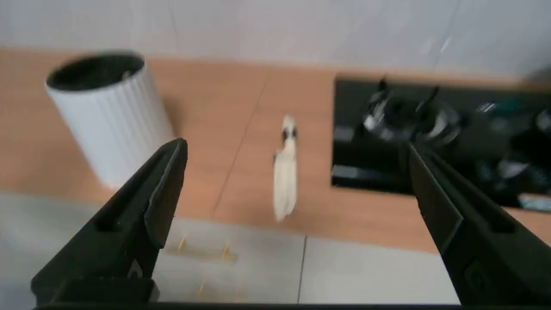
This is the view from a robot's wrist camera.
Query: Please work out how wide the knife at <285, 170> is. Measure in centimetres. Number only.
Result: 4.5
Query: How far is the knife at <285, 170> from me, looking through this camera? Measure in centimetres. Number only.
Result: 53.2
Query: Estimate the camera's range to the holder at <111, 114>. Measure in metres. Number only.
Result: 0.417
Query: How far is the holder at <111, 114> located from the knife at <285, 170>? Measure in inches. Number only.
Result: 11.8
